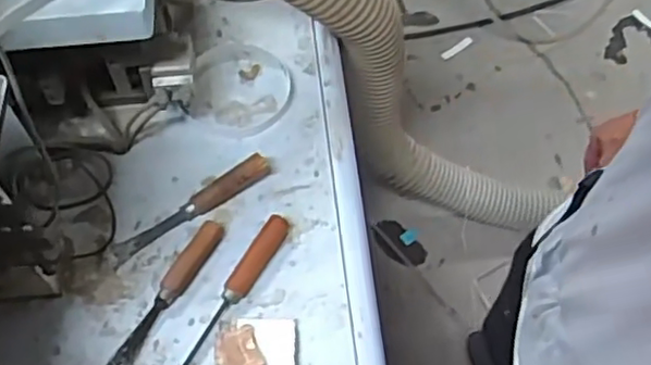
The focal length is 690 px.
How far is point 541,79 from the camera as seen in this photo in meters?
1.809

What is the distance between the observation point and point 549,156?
1.683 metres

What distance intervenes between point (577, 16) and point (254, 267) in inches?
54.80

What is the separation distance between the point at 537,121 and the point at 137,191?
1.112 metres

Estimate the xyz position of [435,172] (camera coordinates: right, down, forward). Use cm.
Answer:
(23.6, -2.2, 147.5)

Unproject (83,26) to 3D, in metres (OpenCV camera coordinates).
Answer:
(-0.283, -0.182, 0.808)

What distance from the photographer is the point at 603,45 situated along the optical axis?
184.7cm

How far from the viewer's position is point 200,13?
1.148 meters

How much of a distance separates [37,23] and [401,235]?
0.975 m

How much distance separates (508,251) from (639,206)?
120.2 centimetres

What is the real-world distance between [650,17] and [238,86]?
1.337 metres

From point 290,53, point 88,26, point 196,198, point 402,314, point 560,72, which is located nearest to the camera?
point 88,26

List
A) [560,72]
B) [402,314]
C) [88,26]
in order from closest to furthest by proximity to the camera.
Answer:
[88,26]
[402,314]
[560,72]

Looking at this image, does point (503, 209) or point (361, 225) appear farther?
point (503, 209)

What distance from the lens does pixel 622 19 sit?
1.885 metres

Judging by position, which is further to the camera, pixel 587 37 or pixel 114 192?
pixel 587 37

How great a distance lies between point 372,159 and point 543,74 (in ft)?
2.196

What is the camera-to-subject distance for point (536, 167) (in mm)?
1673

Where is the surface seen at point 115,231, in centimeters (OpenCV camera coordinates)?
(-28.8, 6.8, 94.9)

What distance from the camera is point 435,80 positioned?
1.790 m

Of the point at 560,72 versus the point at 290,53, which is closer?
the point at 290,53

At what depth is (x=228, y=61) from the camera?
1099 mm

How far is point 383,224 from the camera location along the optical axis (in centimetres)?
159.9
